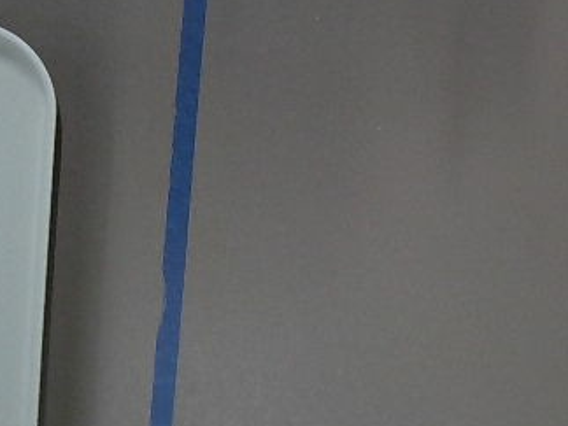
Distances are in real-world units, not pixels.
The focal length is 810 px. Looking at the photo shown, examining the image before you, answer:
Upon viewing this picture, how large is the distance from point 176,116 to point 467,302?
156 mm

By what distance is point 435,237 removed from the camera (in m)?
0.37

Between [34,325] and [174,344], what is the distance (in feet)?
0.20

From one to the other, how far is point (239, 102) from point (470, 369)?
161 millimetres

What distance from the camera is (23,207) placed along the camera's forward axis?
35.6 cm

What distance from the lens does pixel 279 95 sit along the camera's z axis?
1.176 ft

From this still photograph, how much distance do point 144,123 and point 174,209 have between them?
4.0cm

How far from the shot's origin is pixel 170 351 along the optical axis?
1.200 ft

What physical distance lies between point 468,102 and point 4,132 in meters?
0.20

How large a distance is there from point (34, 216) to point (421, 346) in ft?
0.60

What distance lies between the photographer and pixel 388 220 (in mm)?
365

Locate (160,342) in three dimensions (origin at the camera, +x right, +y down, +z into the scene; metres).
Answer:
(-0.056, 0.058, 0.365)

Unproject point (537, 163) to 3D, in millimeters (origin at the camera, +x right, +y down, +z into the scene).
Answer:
(115, -22, 365)

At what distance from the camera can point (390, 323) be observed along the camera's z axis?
14.52 inches

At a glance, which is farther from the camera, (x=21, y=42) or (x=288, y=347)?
(x=288, y=347)

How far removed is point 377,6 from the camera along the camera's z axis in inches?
14.05

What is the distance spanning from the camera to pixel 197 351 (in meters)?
0.37

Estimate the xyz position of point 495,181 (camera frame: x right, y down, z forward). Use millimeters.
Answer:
(96, -14, 365)

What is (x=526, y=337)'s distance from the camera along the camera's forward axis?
37.2cm
